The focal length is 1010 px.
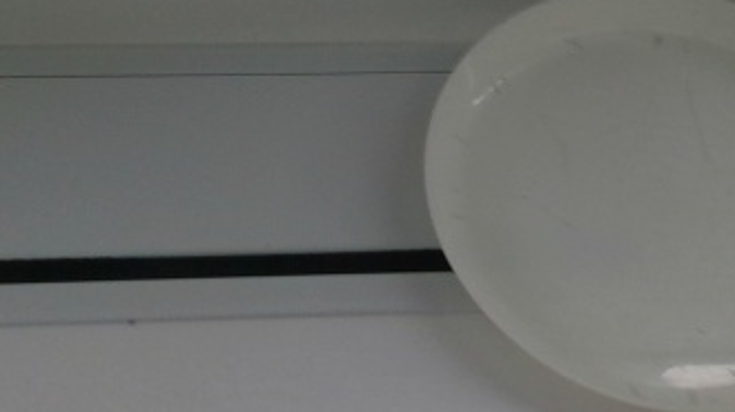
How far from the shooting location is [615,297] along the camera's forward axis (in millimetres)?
387

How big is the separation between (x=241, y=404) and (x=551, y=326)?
120 mm

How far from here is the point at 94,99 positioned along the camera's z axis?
43.8cm

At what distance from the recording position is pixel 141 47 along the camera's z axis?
1.464ft

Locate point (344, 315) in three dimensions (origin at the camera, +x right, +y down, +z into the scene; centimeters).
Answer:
(-0.9, 4.2, 38.5)

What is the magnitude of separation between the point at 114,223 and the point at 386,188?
110 mm

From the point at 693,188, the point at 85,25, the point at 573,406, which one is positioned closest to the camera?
the point at 573,406

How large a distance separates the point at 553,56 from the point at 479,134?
0.05 m

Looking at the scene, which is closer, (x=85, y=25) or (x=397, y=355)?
(x=397, y=355)

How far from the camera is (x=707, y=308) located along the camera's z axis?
1.254 feet

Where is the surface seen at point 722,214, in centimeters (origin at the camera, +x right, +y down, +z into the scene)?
(14.3, 0.4, 39.9)

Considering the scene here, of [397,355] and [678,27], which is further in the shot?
[678,27]

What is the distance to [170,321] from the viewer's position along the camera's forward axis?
0.39m

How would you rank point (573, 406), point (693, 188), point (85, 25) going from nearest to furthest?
point (573, 406) < point (693, 188) < point (85, 25)

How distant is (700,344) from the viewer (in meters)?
0.38

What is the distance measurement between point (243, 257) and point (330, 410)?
74 mm

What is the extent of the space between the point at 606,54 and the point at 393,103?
0.10 m

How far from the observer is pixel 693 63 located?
0.43 meters

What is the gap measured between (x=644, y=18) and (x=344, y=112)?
0.452 feet

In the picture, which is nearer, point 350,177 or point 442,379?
point 442,379

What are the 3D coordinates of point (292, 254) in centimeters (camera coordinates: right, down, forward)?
(-3.0, 2.0, 40.3)

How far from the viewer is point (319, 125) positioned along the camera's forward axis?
426 mm

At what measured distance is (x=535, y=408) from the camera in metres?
0.36
